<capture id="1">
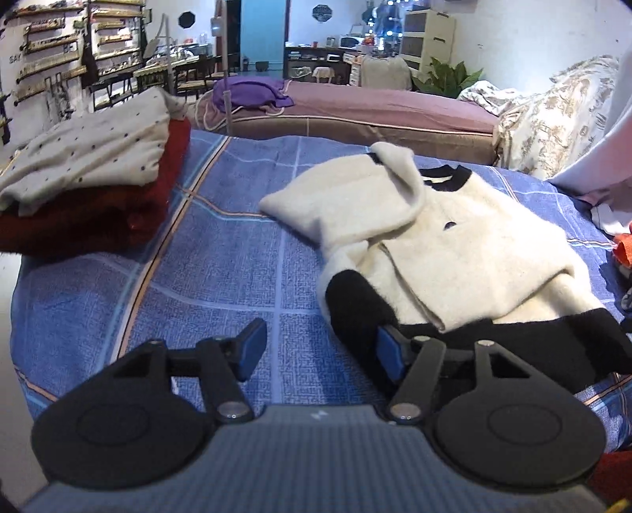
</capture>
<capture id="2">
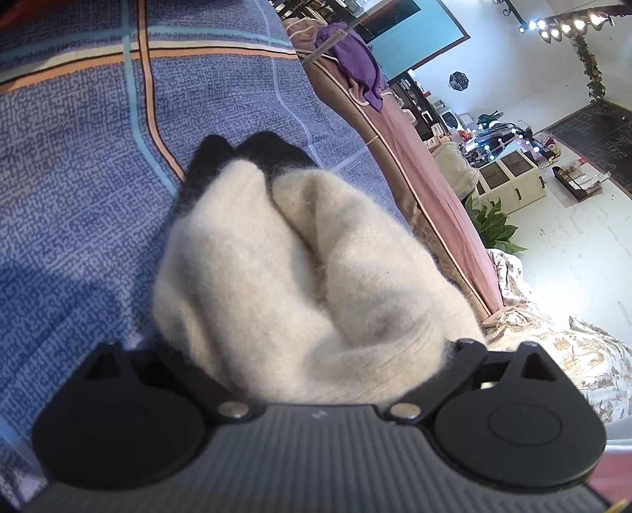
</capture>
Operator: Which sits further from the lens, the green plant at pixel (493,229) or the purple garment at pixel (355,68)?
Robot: The green plant
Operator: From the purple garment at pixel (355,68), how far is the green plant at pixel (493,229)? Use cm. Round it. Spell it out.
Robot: One hundred seventy-four centimetres
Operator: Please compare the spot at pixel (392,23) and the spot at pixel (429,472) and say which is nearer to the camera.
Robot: The spot at pixel (429,472)
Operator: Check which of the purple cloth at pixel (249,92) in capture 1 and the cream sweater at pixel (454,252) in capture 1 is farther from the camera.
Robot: The purple cloth
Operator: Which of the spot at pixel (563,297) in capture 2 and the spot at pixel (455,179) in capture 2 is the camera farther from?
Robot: The spot at pixel (455,179) in capture 2
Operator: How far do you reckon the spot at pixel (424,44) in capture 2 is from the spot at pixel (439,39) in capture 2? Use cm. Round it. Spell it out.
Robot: Twenty-eight centimetres
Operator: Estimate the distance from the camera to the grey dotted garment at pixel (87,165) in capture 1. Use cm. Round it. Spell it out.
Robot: Twenty centimetres
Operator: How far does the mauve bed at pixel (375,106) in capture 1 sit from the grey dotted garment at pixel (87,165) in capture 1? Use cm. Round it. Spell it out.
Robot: One hundred three centimetres
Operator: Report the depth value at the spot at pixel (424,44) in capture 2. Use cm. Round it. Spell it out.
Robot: Three hundred fifty-one centimetres
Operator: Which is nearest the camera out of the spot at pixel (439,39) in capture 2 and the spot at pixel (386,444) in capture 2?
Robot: The spot at pixel (386,444) in capture 2
